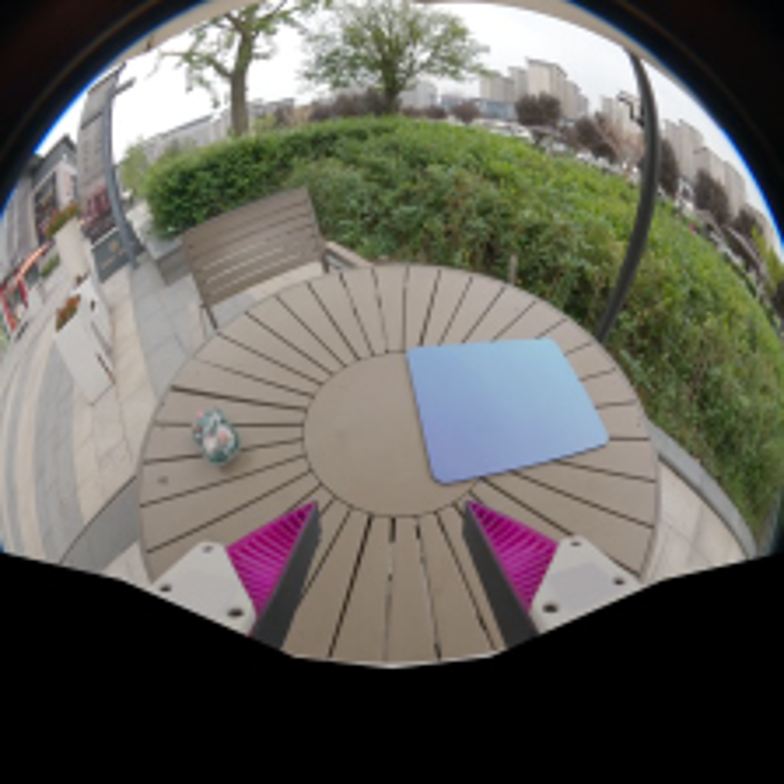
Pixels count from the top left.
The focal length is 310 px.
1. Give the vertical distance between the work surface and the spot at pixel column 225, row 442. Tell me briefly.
Its height is 2.3 cm.
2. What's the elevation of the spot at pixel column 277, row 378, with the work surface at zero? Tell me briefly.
It's 0.0 cm up.
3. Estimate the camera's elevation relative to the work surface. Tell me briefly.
The camera is at 32.9 cm.
